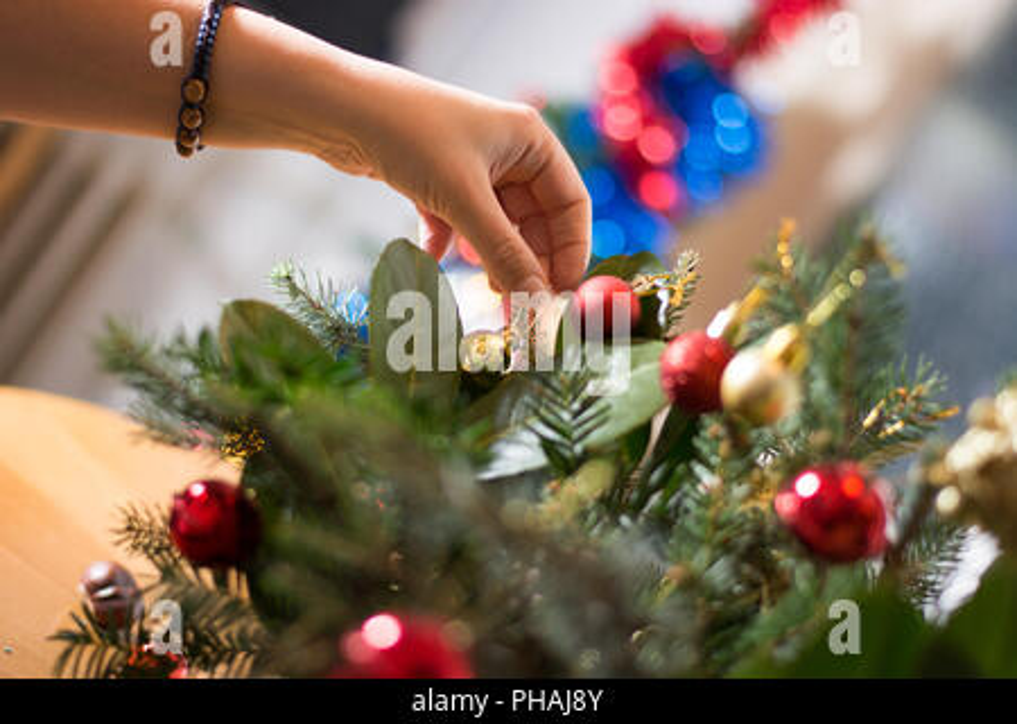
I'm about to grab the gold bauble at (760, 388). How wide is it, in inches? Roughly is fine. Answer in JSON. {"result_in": 1}
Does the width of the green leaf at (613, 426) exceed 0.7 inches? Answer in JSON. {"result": true}
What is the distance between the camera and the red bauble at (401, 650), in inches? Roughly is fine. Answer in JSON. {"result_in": 14}
